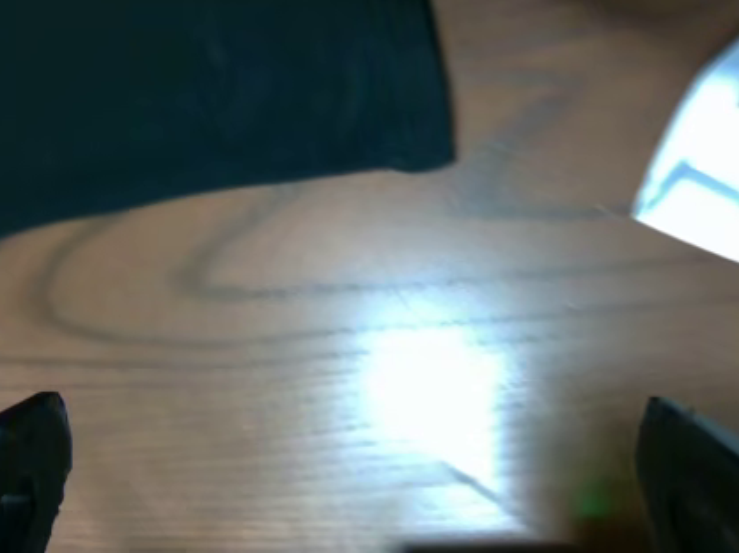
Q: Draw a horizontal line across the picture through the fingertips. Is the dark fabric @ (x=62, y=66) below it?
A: no
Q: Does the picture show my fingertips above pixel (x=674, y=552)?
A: yes
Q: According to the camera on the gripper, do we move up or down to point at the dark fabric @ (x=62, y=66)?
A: up
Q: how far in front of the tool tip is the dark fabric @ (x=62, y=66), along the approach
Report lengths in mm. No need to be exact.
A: 207
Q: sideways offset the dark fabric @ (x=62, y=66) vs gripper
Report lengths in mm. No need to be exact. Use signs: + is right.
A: -138
